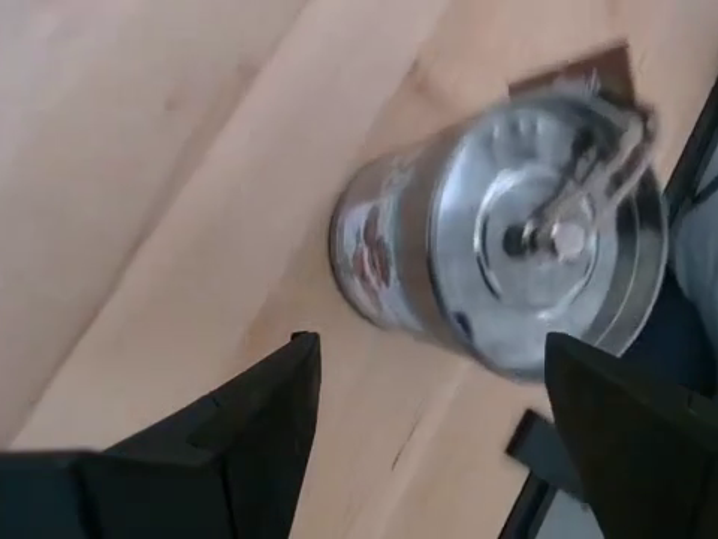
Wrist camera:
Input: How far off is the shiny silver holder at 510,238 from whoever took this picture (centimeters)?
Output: 11.8
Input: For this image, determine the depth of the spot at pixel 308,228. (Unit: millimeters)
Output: 195
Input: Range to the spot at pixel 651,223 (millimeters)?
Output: 128
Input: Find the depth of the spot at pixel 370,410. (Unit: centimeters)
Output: 20.8
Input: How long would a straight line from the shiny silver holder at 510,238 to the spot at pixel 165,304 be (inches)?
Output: 4.9
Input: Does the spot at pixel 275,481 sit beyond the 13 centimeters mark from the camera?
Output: nope
